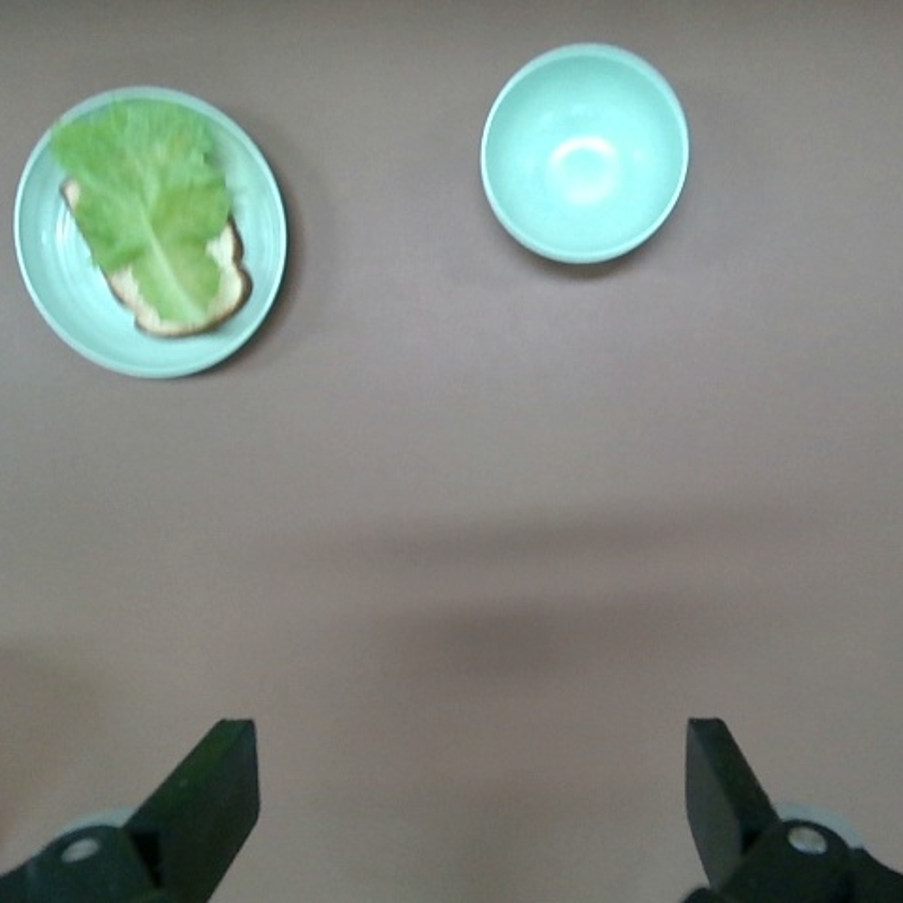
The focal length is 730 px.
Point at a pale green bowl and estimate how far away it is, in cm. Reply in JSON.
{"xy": [586, 132], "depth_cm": 51.0}
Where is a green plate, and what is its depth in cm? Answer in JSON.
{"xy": [76, 301], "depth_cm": 53.7}
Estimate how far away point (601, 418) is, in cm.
54.4
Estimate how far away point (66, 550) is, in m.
0.573
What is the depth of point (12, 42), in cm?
52.5
